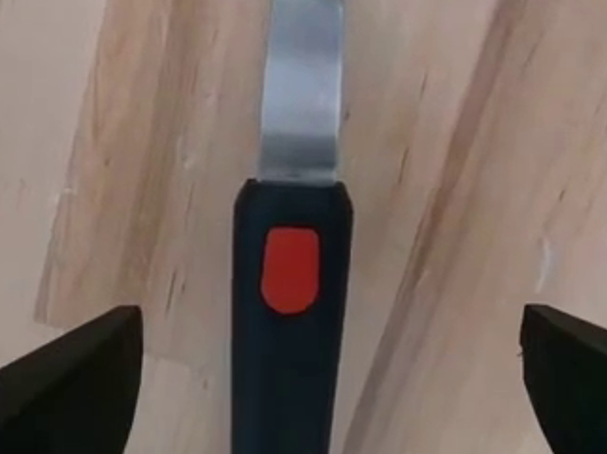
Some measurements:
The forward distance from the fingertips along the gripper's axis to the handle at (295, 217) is 2.7 centimetres.
